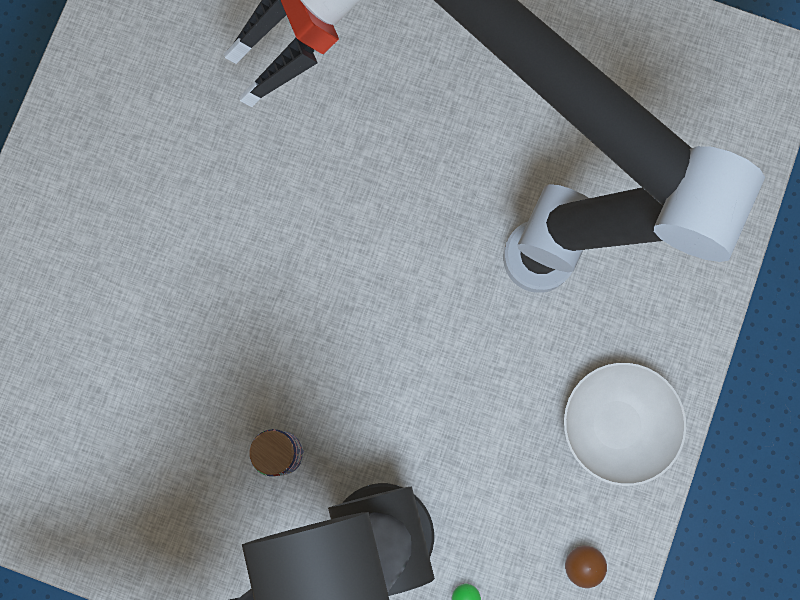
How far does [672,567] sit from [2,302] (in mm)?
1424

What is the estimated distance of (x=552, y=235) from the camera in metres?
1.306

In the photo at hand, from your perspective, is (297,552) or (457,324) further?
(457,324)

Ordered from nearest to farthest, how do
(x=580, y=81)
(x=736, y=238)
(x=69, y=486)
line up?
(x=736, y=238) < (x=580, y=81) < (x=69, y=486)

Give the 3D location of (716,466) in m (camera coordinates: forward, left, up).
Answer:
(2.233, -0.662, -0.348)

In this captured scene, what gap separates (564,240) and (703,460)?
44.24 inches

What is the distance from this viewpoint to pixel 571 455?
150.6 cm

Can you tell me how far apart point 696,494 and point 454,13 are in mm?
1382

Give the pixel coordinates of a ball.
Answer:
[586, 566]

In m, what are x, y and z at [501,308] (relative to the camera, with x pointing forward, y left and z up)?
(1.537, -0.146, -0.012)

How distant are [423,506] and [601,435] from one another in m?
0.272

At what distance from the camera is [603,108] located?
42.02 inches

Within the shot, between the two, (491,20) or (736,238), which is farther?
(491,20)

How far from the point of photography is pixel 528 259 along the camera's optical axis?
1.466 m

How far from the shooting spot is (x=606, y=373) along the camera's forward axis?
4.887 feet

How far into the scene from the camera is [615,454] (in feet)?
4.926

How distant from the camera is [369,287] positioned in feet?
5.053

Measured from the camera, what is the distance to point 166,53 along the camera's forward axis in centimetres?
159.1
